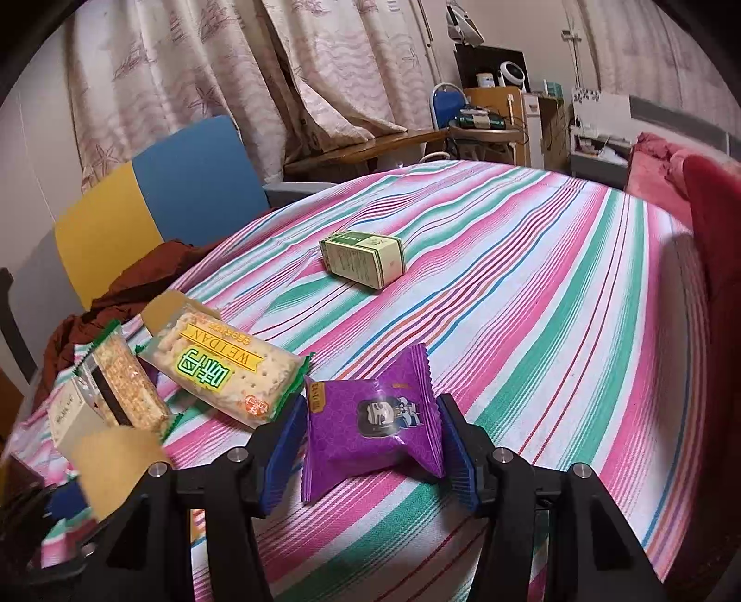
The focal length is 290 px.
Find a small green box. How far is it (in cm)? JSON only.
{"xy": [371, 260], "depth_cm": 19.8}
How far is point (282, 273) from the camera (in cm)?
27.8
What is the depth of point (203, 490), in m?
0.060
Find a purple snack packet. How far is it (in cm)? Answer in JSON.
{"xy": [364, 425], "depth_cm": 9.4}
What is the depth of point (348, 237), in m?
0.228
